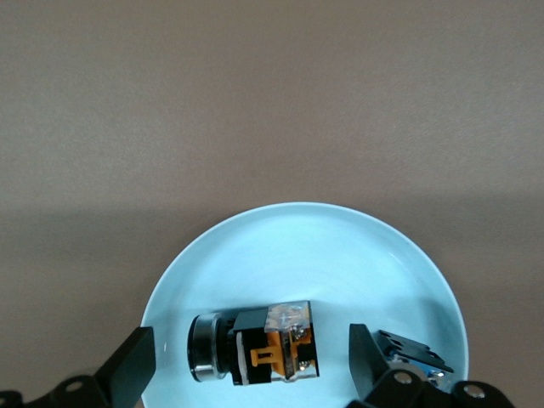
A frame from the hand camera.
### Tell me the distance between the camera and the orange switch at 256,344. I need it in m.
About 0.168m.

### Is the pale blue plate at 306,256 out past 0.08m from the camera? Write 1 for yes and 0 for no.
1

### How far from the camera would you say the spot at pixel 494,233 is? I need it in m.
Estimated at 0.196m.

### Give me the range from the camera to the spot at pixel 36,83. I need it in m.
It's 0.195m away.

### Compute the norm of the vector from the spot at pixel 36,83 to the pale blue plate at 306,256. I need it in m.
Close to 0.191m.

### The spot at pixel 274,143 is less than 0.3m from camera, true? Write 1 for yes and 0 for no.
1

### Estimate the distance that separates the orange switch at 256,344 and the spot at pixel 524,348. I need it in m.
About 0.167m.

